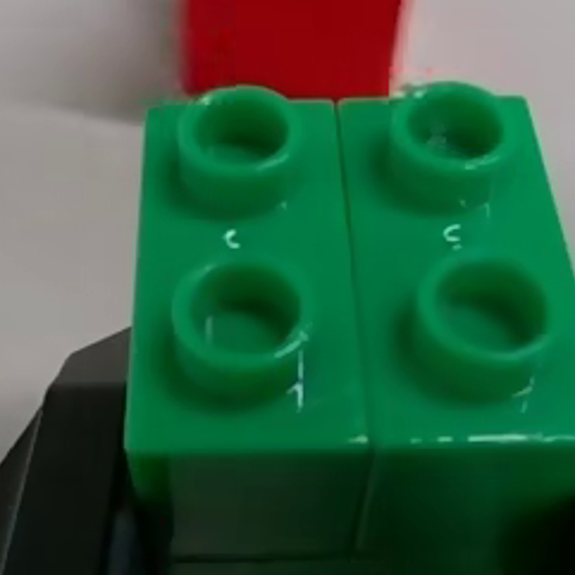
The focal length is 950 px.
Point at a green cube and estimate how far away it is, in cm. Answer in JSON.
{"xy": [244, 421], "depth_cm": 6.6}
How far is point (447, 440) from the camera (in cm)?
6.5
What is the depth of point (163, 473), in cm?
6.7
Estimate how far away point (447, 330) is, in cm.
6.6
